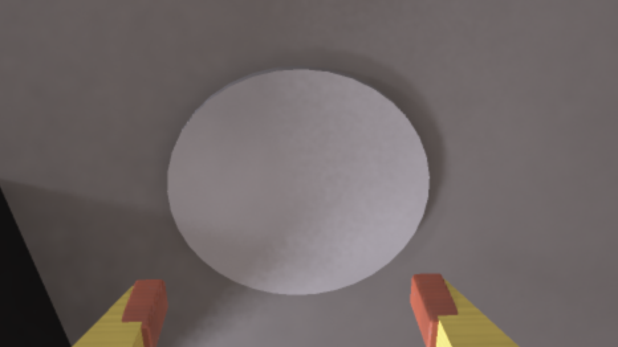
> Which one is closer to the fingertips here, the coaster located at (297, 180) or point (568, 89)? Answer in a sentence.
The coaster is the nearer one.
